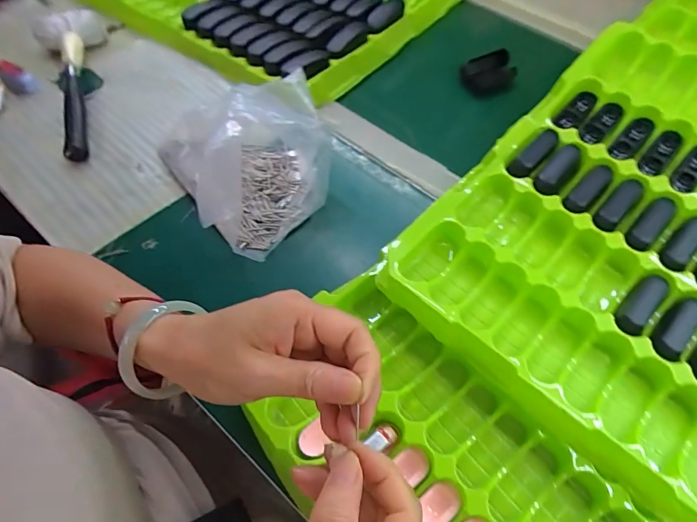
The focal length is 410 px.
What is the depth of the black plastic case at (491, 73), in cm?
52.7
